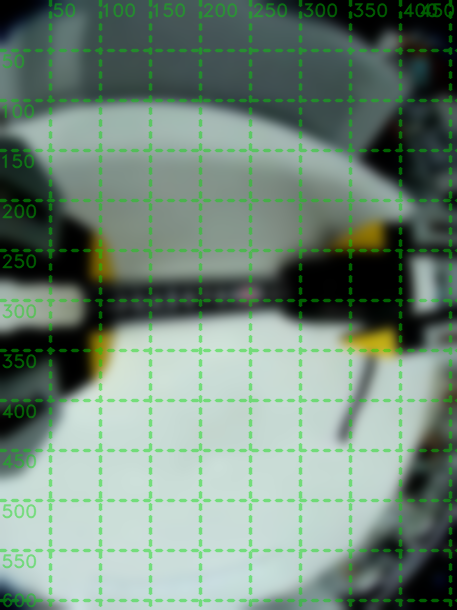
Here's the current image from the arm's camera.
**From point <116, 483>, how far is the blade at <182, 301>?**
6.0 inches

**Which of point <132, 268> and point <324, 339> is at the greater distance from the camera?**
point <324, 339>

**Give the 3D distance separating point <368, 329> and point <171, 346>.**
5.4 inches

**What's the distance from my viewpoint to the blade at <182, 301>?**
5.0 inches

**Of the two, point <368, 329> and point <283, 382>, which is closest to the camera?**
point <368, 329>

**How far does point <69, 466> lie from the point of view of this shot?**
4.0 inches

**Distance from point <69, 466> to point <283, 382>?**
7.3 inches

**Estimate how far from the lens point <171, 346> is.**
5.4 inches

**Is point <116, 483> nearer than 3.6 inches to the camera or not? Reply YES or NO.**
NO

